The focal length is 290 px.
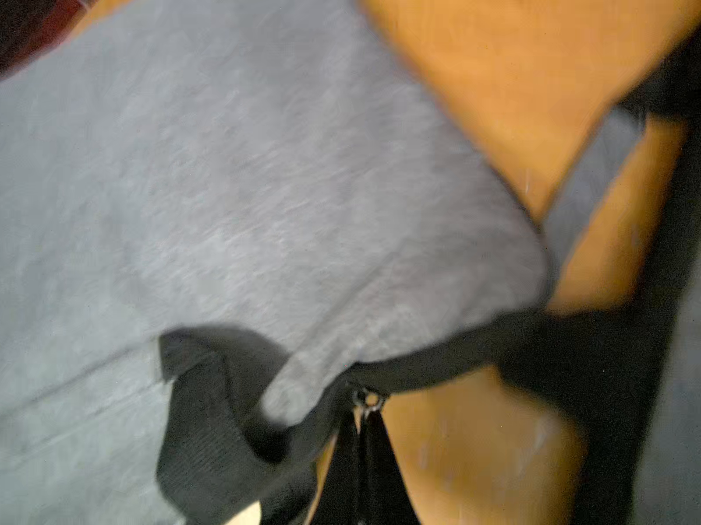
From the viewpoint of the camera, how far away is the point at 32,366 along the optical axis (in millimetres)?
131

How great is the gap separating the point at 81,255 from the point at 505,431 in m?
0.21

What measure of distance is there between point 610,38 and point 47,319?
30.8 centimetres

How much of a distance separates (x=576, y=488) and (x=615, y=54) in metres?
0.19

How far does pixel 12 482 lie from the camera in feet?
0.39

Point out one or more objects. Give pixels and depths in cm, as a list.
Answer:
- grey laptop bag (203, 204): 13.2 cm

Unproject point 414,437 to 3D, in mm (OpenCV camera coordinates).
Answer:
(27, 70, 127)

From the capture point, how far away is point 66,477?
11.7 cm

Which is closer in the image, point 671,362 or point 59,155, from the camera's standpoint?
point 671,362

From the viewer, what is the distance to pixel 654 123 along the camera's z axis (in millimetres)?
137

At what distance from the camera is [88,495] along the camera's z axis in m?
0.12

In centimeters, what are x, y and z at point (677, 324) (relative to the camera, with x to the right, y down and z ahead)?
(11.2, 2.0, 10.1)

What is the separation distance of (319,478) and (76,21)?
45.4cm

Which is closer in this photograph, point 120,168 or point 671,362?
point 671,362

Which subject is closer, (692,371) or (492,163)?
(692,371)

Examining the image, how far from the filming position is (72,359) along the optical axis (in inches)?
5.05

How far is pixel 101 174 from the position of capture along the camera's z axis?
0.15 metres

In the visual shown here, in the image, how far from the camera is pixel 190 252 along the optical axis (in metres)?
0.13
